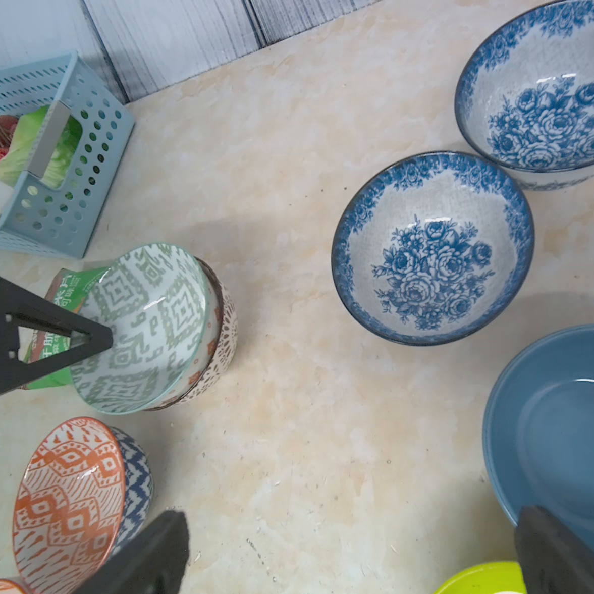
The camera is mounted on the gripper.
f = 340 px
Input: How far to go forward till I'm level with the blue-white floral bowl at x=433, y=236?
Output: 19.5 cm
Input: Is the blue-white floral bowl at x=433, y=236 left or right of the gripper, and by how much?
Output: 6.4 cm right
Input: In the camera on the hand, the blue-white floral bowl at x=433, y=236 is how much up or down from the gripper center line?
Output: 2.3 cm up
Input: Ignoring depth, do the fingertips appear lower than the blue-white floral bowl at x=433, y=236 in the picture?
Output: yes
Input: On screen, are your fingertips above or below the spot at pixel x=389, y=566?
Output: above
